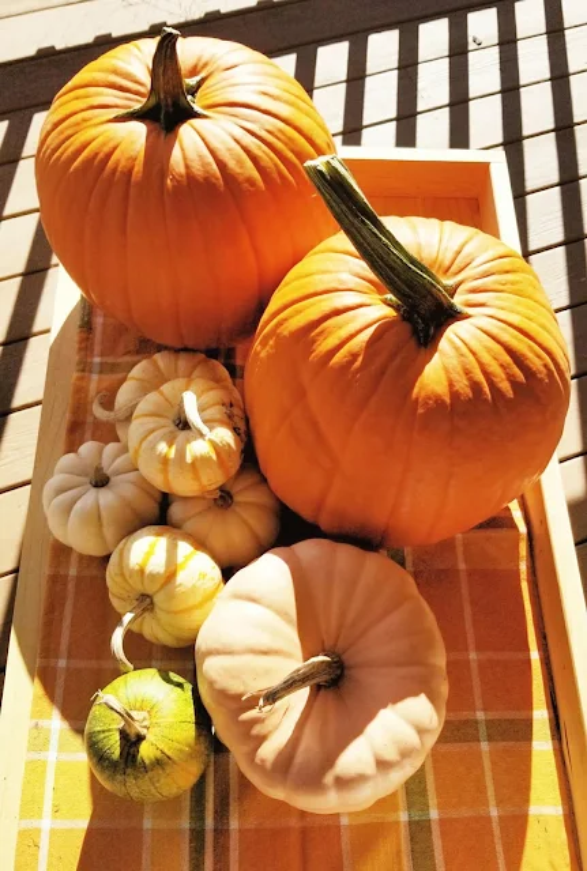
1. The pale yellow mini pumpkin at pixel (161, 587) and the white squash at pixel (151, 383): distance?
[a] 19 cm
[b] 12 cm
a
2. From the camera, how far is the white squash at pixel (151, 383)?
[a] 100 cm
[b] 11 cm
[c] 48 cm
[d] 23 cm
a
3. Depth of the cream colored squash at pixel (323, 675) from the viewer?
[a] 117 cm
[b] 83 cm
b
